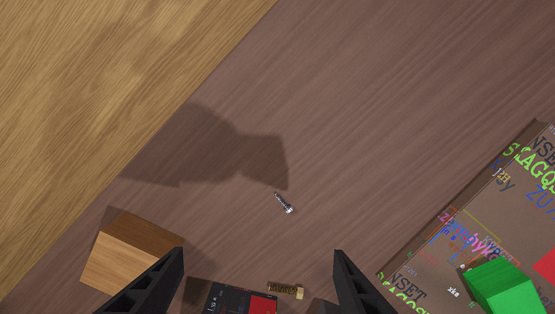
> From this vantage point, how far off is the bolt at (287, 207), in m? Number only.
0.25
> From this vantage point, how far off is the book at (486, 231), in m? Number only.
0.24
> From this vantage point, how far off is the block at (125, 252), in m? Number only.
0.22
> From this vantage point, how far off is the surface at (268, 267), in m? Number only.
0.27
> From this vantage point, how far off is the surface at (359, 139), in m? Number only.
0.24
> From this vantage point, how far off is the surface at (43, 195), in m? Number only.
0.96
